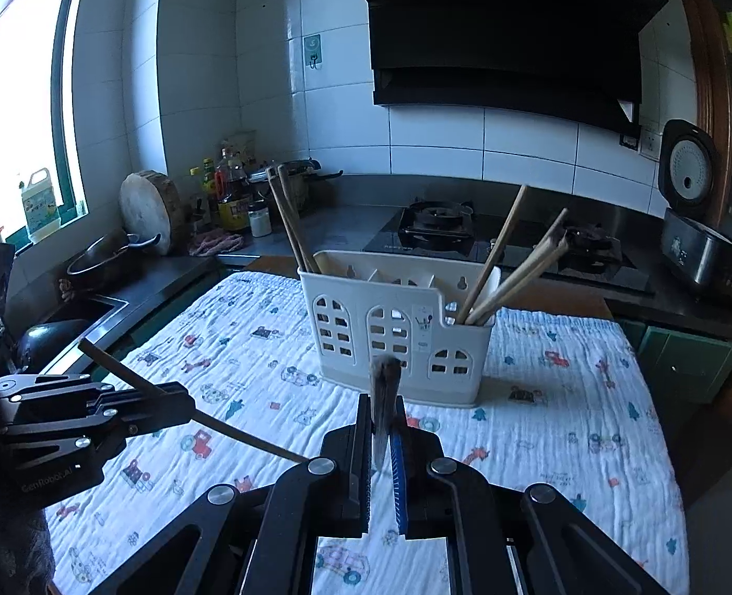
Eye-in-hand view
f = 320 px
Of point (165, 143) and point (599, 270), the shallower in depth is point (599, 270).
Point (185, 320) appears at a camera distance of 0.528 metres.
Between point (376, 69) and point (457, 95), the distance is 0.272 metres.
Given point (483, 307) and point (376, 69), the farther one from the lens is point (376, 69).
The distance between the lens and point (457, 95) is 0.848 metres.
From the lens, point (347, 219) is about 1.021 metres away.
